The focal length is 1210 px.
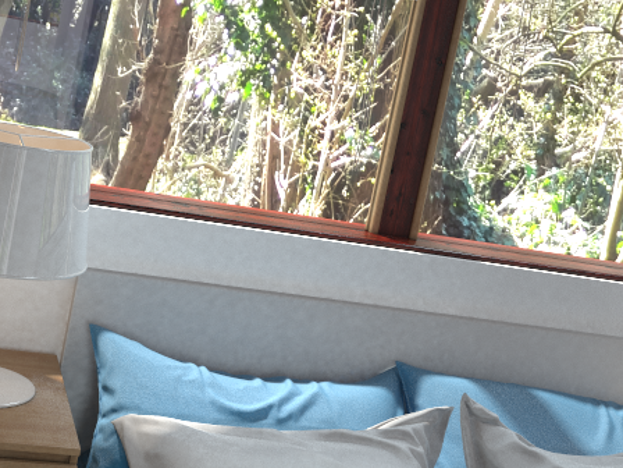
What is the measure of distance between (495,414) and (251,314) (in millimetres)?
686

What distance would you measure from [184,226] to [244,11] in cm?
60

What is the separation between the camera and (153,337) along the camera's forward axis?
10.5 feet

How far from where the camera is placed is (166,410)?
9.64 ft

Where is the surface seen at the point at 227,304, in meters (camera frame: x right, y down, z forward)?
(-0.22, 0.18, 3.24)

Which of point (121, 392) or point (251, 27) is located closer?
point (121, 392)

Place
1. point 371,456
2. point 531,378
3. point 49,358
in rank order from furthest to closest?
point 531,378 → point 49,358 → point 371,456

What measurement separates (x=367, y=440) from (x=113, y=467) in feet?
1.96

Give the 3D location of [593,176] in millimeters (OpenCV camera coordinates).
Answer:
(850, -177, 3672)

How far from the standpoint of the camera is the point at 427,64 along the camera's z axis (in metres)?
3.43

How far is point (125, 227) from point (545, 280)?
1230 millimetres

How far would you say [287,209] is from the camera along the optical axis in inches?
135

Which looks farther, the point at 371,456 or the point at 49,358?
the point at 49,358

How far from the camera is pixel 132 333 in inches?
126

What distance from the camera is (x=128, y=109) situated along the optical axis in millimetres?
3225

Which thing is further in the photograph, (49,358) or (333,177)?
(333,177)

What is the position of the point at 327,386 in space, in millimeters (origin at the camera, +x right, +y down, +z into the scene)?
(41, 389, 3203)

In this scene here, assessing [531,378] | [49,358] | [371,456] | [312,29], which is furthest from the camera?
[531,378]

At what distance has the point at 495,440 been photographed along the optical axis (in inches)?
120

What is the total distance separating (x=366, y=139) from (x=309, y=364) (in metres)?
0.64

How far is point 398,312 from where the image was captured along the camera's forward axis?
3391 mm

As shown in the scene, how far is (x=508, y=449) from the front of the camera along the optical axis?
3026 mm

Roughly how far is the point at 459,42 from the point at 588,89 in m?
0.45
